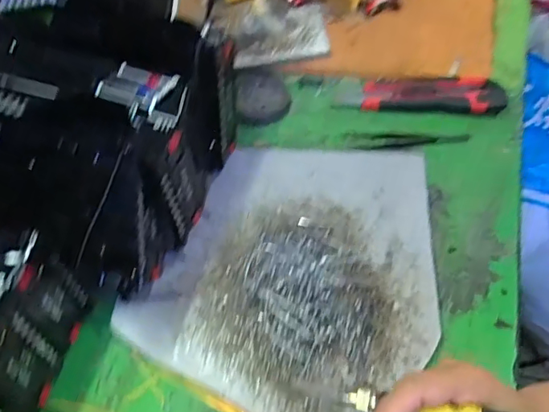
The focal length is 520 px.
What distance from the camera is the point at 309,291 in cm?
41.1

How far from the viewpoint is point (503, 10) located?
2.096ft

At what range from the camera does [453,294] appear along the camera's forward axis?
422mm

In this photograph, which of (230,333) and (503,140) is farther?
(503,140)

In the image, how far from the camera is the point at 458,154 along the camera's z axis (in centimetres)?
51.3

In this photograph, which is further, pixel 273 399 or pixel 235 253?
pixel 235 253

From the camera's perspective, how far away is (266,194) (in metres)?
0.482

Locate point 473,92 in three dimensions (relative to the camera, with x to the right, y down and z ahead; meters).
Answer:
(0.198, -0.112, 0.543)

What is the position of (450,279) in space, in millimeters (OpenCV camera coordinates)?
(145, 61, 429)

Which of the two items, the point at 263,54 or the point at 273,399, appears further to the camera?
the point at 263,54

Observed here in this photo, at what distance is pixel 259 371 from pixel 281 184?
0.180m

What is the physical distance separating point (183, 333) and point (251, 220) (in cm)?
11.9

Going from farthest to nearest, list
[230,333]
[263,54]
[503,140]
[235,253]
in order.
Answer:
[263,54], [503,140], [235,253], [230,333]

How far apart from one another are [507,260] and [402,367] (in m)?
0.140

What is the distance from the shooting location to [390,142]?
0.521 meters

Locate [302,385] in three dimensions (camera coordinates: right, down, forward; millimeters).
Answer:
(18, 114, 322)

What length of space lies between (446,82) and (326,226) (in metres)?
0.209

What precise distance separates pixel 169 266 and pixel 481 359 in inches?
10.21

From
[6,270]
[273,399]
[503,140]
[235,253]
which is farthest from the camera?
[503,140]

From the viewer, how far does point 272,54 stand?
587 mm

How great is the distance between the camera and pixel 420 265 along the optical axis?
1.417 ft

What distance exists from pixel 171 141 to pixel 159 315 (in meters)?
0.139

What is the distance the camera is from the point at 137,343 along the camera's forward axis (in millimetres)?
396
